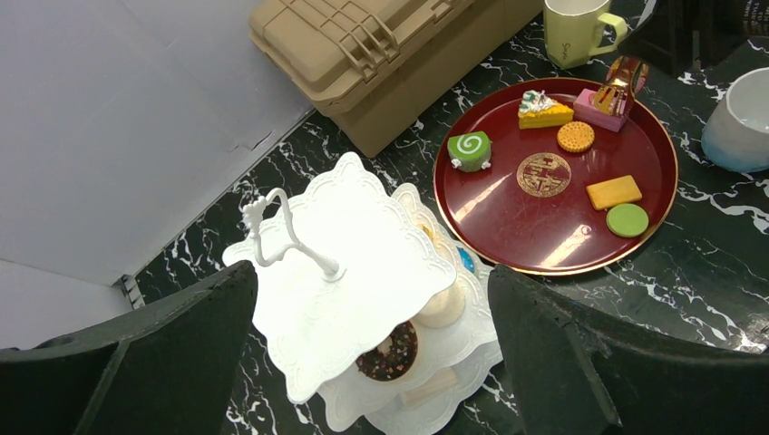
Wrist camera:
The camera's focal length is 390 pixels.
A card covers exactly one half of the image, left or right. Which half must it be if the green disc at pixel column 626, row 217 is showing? left
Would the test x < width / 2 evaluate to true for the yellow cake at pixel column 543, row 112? no
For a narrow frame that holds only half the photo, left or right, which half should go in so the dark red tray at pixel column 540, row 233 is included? right
